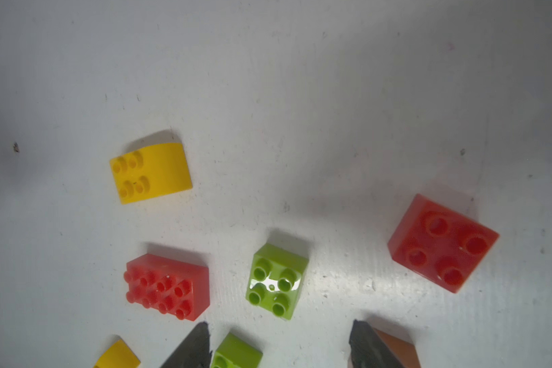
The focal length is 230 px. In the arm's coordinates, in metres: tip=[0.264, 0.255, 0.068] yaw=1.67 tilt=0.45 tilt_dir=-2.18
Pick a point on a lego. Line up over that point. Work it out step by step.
Lego: at (276, 281)
Where the gripper would land: (297, 280)
Gap right in the image ≈ -0.012 m
Gap up in the image ≈ -0.004 m
Image right, in the arm's axes = (cos(yaw), sin(yaw)) = (cos(1.67), sin(1.67)) = (-0.099, 0.995)
Image up, in the arm's axes = (-sin(yaw), cos(yaw)) = (-0.995, -0.099)
Move = gap right * image right + gap up * image up = -0.012 * (-0.099, 0.995) + (-0.004) * (-0.995, -0.099) = (0.005, -0.012) m
Target = tip + move = (0.264, 0.255) + (0.005, -0.012) = (0.269, 0.243) m
Distance to move = sqrt(0.005^2 + (-0.012)^2) = 0.013 m
Already lined up (within 0.02 m)? 0.013 < 0.02, so yes
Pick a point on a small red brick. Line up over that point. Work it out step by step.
Small red brick: at (442, 242)
Where the gripper would land: (297, 280)
Gap right in the image ≈ 0.065 m
Gap up in the image ≈ 0.032 m
Image right, in the arm's axes = (cos(yaw), sin(yaw)) = (cos(1.67), sin(1.67)) = (-0.099, 0.995)
Image up, in the arm's axes = (-sin(yaw), cos(yaw)) = (-0.995, -0.099)
Move = gap right * image right + gap up * image up = 0.065 * (-0.099, 0.995) + 0.032 * (-0.995, -0.099) = (-0.038, 0.062) m
Target = tip + move = (0.264, 0.255) + (-0.038, 0.062) = (0.226, 0.317) m
Distance to move = sqrt((-0.038)^2 + 0.062^2) = 0.073 m
Already lined up (within 0.02 m)? 0.073 >= 0.02, so no
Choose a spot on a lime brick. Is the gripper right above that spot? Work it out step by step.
Lime brick: at (233, 365)
Where the gripper would land: (297, 280)
Gap right in the image ≈ -0.043 m
Gap up in the image ≈ -0.070 m
Image right, in the arm's axes = (cos(yaw), sin(yaw)) = (cos(1.67), sin(1.67)) = (-0.099, 0.995)
Image up, in the arm's axes = (-sin(yaw), cos(yaw)) = (-0.995, -0.099)
Move = gap right * image right + gap up * image up = -0.043 * (-0.099, 0.995) + (-0.070) * (-0.995, -0.099) = (0.074, -0.036) m
Target = tip + move = (0.264, 0.255) + (0.074, -0.036) = (0.338, 0.219) m
Distance to move = sqrt(0.074^2 + (-0.036)^2) = 0.082 m
Lined up (within 0.02 m)? 0.082 >= 0.02, so no
